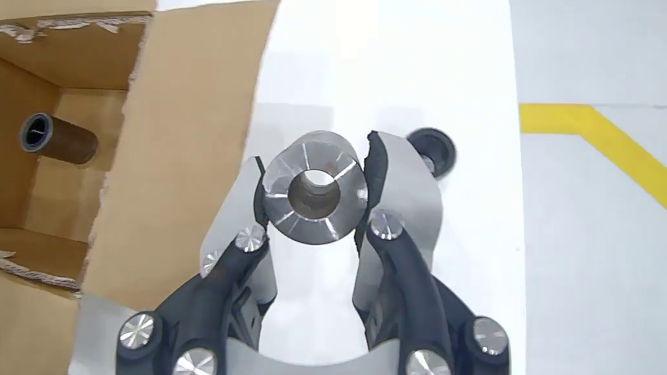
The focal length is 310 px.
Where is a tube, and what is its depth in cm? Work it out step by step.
Pixel: (61, 142)
Endpoints: (53, 158), (64, 120)
Size in pixels = sqrt((64 - 53)**2 + (158 - 120)**2) = 40 px
Real size ~ 5.0 cm
Distance = focal length * real size / size in pixels = 310 * 5.0 / 40 = 38.8 cm
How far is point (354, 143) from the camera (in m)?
0.372
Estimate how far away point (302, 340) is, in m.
0.331
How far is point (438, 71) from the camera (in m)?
0.372
